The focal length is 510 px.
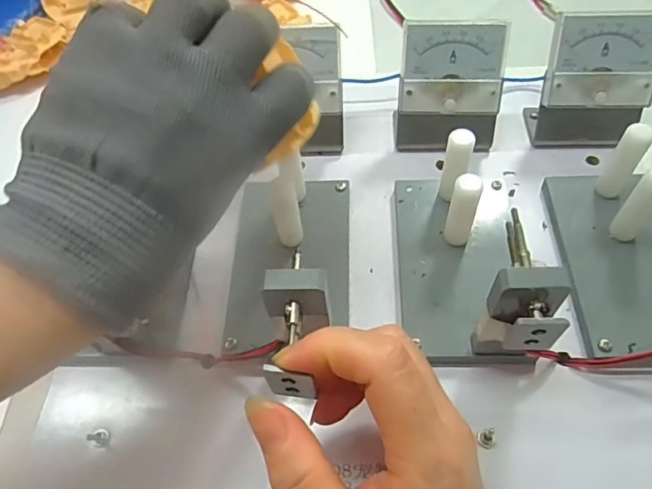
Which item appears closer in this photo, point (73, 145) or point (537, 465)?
point (73, 145)

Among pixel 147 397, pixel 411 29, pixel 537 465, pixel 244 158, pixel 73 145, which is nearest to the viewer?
pixel 73 145

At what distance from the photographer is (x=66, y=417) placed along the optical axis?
0.889 feet

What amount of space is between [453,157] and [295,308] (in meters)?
0.136

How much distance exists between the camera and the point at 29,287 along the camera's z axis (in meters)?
0.165

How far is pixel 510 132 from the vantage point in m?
0.361

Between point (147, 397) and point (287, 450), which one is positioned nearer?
point (287, 450)

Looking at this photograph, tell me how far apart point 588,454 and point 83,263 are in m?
0.244

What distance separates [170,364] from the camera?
283 mm

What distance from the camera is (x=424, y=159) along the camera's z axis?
0.348 meters

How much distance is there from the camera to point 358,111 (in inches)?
14.93

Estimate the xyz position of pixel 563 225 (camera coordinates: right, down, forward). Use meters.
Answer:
(0.142, -0.012, 0.306)

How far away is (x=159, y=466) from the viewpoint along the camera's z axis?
26.5cm

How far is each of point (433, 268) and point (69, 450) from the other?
218 mm

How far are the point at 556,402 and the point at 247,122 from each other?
0.206 m

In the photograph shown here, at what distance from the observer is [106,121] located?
0.177 metres

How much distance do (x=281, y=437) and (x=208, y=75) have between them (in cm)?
13.3

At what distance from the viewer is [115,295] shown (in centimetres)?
18.4

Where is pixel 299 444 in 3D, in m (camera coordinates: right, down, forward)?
(-0.009, 0.070, 0.180)

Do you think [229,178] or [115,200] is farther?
[229,178]

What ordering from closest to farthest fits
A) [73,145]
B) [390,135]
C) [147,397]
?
[73,145] → [147,397] → [390,135]

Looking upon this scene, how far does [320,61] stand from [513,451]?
9.82 inches

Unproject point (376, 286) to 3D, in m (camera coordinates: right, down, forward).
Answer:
(0.030, 0.025, 0.302)
